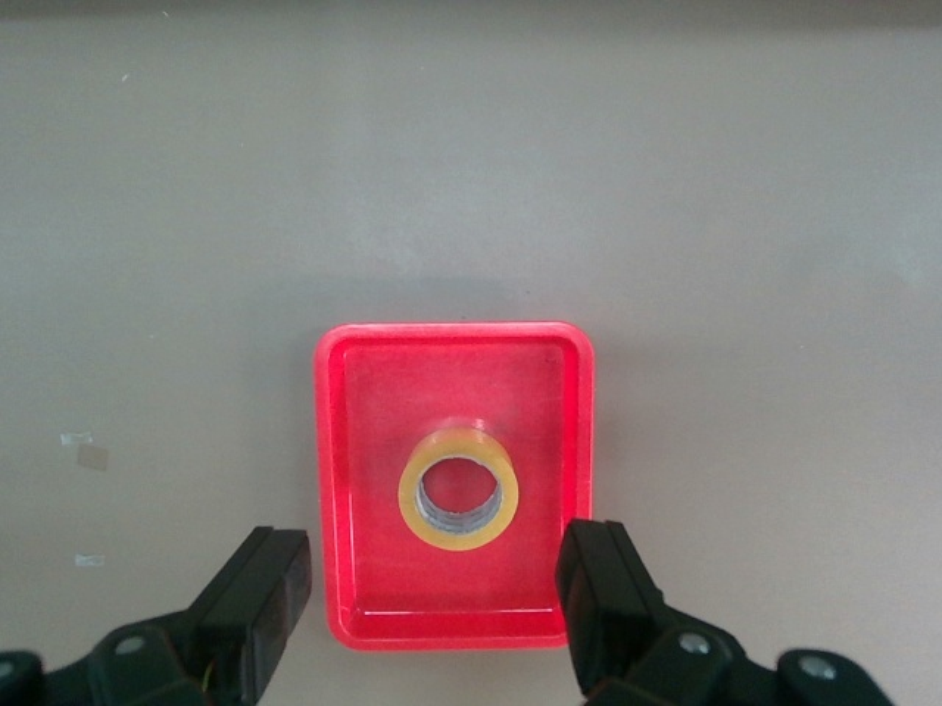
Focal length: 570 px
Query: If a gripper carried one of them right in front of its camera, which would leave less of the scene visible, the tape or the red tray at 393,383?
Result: the red tray
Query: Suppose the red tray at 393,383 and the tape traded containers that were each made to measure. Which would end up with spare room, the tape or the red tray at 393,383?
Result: the tape
